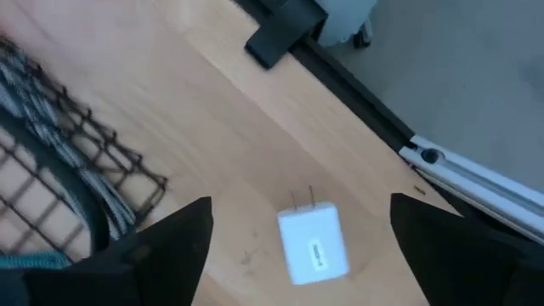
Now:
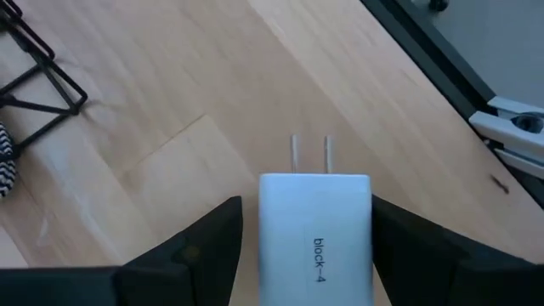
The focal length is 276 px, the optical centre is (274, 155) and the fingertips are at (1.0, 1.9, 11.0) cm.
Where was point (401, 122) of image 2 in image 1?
[353, 159]
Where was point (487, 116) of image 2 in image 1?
[409, 150]
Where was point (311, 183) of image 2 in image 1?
[306, 218]
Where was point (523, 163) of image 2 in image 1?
[431, 179]
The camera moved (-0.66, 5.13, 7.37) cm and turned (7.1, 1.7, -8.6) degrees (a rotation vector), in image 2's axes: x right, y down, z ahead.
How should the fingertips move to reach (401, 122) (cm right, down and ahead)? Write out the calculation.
In image 1: (353, 159)
Lens distortion: small
Corrected for the turn = (353, 159) rotated by (-7.1, -1.7, 8.6) degrees = (341, 204)
Disparity in y = 204 − 122 = 82 px
Pixels from centre = 204 − 155 = 49 px
Depth = (focal length × move down − pixels from centre × move ahead) / disparity = (276 × 5.13 − 49 × 7.37) / 82 = (1415.88 − 361.13) / 82 = 1054.75 / 82 = 12.9 cm
Right of the camera = (x − centre x) × depth / focal length = (401 − 274) × 12.9 / 276 = 5.9 cm
Down from the camera = (y − centre y) × depth / focal length = (122 − 155) × 12.9 / 276 = -1.5 cm
Offset = (right, down, depth) − fingertips = (5.9, -1.5, 12.9) − (1.0, 1.9, 11.0) = (4.9, -3.4, 1.9) cm
Is that point where the fingertips would close? no
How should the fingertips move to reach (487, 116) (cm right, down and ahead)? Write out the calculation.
In image 1: (409, 150)
Lens distortion: small
Corrected for the turn = (409, 150) rotated by (-7.1, -1.7, 8.6) degrees = (397, 204)
Disparity in x = 397 − 487 = -90 px
Pixels from centre = 397 − 274 = 123 px
Depth = (focal length × move right − pixels from centre × move ahead) / disparity = (276 × (-0.66) − 123 × 7.37) / (-90) = (-182.16 − 906.51) / (-90) = -1088.67 / (-90) = 12.1 cm
Right of the camera ≈ 9.5 cm
Down from the camera ≈ -1.8 cm
Offset = (right, down, depth) − fingertips = (9.5, -1.8, 12.1) − (1.0, 1.9, 11.0) = (8.5, -3.7, 1.1) cm
Is that point where the fingertips would close? no
